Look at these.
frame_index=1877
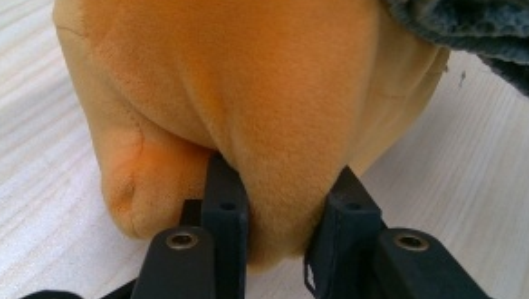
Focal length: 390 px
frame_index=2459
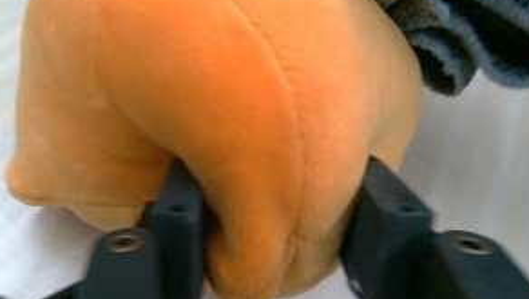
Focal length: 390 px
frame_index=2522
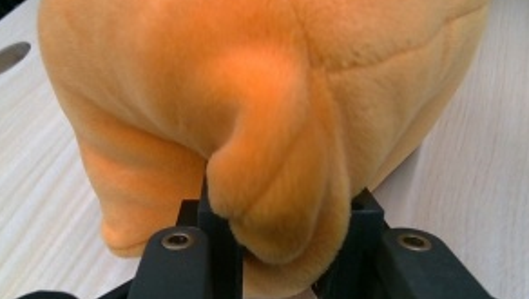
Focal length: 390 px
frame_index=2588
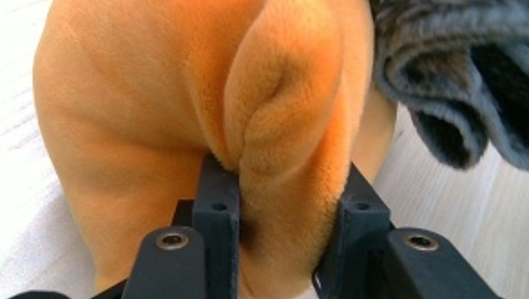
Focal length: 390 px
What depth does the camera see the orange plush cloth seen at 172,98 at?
8 centimeters
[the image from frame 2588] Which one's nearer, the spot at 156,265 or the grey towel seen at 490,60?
The spot at 156,265
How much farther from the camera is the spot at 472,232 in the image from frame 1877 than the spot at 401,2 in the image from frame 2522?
9 centimeters
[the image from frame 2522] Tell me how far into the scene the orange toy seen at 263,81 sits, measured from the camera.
7 centimeters
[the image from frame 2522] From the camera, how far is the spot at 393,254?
7 centimeters
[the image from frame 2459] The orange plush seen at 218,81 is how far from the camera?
7 centimeters
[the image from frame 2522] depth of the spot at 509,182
14 centimeters
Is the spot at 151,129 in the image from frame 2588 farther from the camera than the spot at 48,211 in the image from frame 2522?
No
